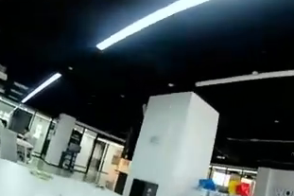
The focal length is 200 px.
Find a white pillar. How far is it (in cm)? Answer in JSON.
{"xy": [173, 151], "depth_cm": 312.0}
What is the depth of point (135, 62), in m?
3.292
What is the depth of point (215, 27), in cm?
207.1
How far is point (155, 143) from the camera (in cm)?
345.4
